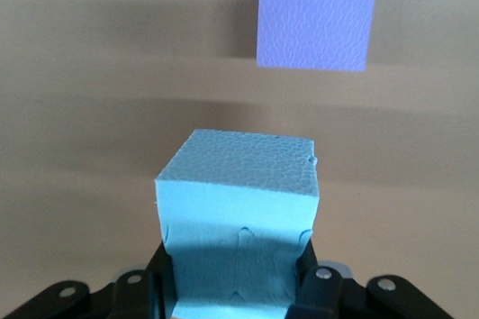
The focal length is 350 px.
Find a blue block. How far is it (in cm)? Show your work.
Pixel: (238, 193)
Endpoints: (161, 221), (309, 235)
Size in the image = sqrt((309 - 161)**2 + (235 - 221)**2) = 149 px
Physical size ~ 5.5 cm
Distance = focal length * physical size / size in the image = 350 * 5.5 / 149 = 12.9 cm
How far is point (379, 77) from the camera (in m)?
0.239
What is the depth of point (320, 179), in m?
0.270
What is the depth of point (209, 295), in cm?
13.9
